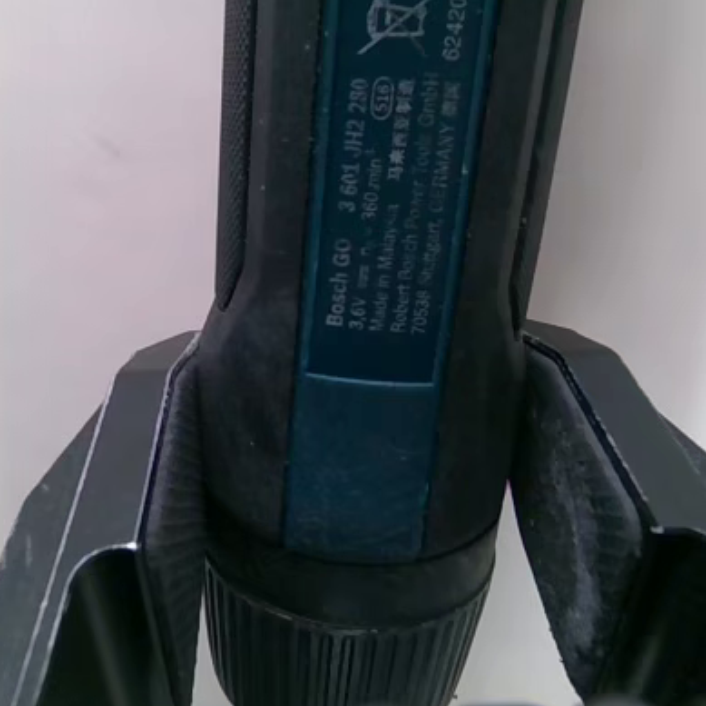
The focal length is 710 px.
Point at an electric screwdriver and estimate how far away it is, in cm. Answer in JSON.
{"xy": [405, 11], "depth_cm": 6.0}
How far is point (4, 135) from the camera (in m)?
0.115
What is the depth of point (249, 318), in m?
0.071
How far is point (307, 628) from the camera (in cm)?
7.7
